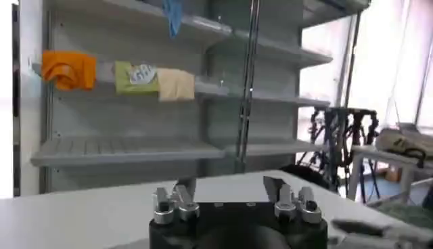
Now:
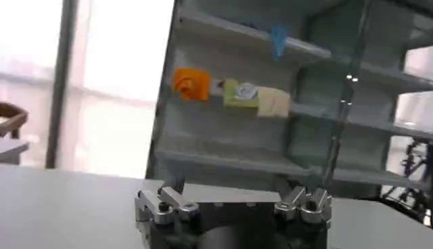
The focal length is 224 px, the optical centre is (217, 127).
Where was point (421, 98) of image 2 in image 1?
[317, 72]
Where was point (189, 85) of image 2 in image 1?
[65, 72]
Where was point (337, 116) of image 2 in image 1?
[243, 93]
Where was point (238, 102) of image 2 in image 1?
[134, 87]
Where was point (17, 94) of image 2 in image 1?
out of view
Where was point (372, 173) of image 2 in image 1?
[286, 144]
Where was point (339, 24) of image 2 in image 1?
[236, 0]
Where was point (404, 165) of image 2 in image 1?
[310, 132]
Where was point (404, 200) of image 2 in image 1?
[314, 163]
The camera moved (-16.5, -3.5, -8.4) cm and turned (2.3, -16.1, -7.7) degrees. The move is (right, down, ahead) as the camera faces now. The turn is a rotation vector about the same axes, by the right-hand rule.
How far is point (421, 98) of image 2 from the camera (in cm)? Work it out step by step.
In image 1: (317, 72)
Lens distortion: small
Without the rotation = (317, 72) rotated by (-2.3, 16.1, 7.7) degrees = (412, 93)
Parallax in x = 412 − 421 = -9 px, too small to triangulate
Depth ≈ 206.4 cm
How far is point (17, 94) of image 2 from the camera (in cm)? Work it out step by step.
In image 1: out of view, so can't triangulate
Depth ≈ 150.9 cm
